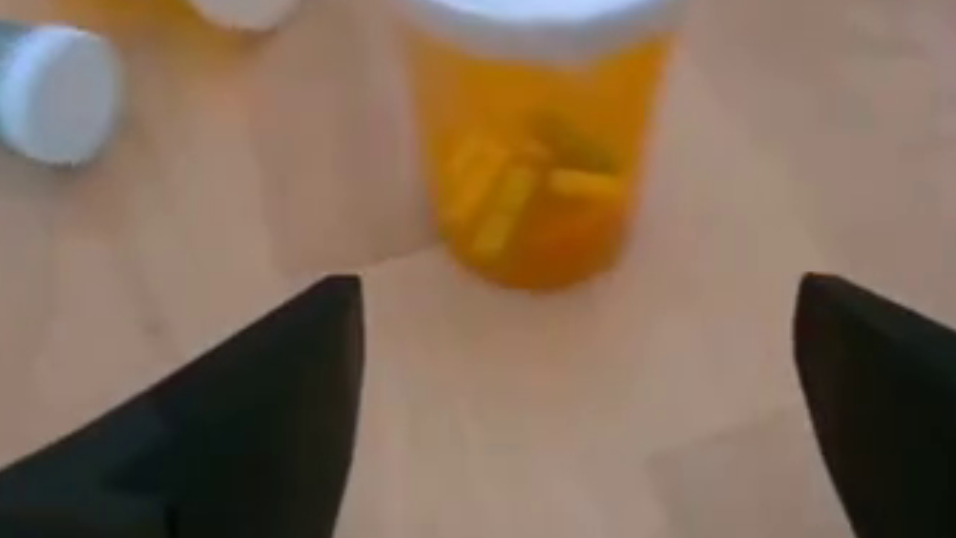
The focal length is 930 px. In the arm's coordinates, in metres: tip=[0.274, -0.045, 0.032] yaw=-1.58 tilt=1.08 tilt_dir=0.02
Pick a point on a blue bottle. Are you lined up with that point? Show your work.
Blue bottle: pixel (4, 78)
Spot straight below the gripper: (569, 469)
Error right in the image ≈ -0.101 m
Error up in the image ≈ 0.064 m
Image right, in the arm's axes = (cos(yaw), sin(yaw)) = (cos(-1.58), sin(-1.58)) = (-0.009, -1.000)
Image up, in the arm's axes = (-sin(yaw), cos(yaw)) = (1.000, -0.009)
Move = error right × image right + error up × image up = -0.101 × (-0.009, -1.000) + 0.064 × (1.000, -0.009) = (0.065, 0.100) m
New position = tip + move = (0.274, -0.045) + (0.065, 0.100) = (0.339, 0.055) m
Distance to move = √(0.065² + 0.100²) = 0.119 m
Lined up (within 0.02 m)? 0.119 ≥ 0.02, so no
